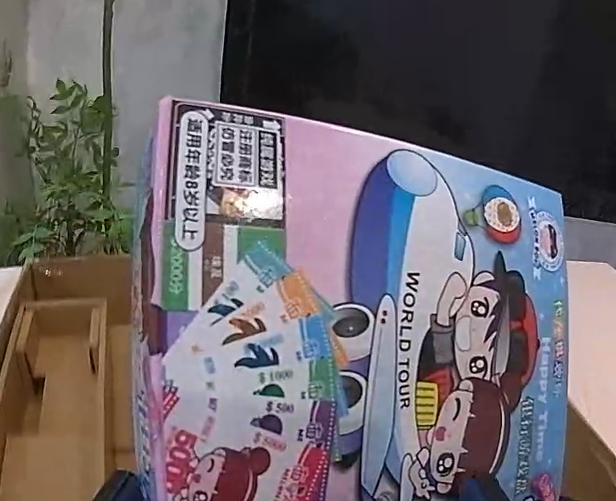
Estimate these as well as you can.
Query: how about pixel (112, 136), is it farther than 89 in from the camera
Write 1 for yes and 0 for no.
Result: 0
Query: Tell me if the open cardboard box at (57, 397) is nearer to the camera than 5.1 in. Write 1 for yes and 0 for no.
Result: 0
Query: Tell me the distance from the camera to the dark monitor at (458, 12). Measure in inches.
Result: Roughly 30.8 in
